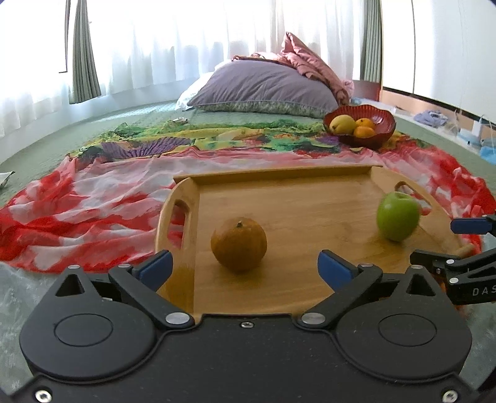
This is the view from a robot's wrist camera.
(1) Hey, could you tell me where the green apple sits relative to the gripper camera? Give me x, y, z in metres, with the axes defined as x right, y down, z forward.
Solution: (0.164, 0.023, 0.212)
